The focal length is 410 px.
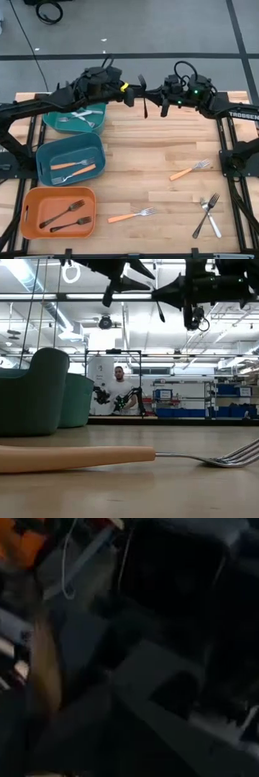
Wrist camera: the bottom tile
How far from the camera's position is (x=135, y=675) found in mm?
164

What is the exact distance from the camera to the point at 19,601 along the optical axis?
214 mm

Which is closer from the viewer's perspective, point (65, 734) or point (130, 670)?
point (65, 734)

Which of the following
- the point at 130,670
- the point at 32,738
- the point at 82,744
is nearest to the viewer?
the point at 32,738

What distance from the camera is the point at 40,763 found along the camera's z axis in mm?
126

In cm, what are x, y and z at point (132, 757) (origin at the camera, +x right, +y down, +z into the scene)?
(0.0, 2.4, 9.2)

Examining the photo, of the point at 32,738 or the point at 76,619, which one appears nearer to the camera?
the point at 32,738

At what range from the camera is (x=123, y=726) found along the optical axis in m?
0.097

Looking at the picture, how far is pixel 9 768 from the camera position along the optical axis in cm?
7.7

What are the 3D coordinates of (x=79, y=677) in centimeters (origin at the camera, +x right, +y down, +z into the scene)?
(-2.0, 1.2, 16.4)

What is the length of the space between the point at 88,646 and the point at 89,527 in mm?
3242

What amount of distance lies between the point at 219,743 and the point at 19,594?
161 mm

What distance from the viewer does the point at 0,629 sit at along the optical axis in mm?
207

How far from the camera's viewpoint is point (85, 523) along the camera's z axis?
10.660 ft

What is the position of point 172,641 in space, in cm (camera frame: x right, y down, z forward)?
(1.8, -0.3, 19.4)

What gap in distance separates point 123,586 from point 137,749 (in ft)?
0.410

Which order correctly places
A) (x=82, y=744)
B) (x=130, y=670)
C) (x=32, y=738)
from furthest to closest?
1. (x=130, y=670)
2. (x=82, y=744)
3. (x=32, y=738)

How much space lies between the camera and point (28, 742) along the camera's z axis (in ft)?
0.388

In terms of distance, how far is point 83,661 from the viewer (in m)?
0.165

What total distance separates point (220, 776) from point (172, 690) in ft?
0.340

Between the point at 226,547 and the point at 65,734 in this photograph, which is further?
the point at 226,547

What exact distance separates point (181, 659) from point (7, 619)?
94mm
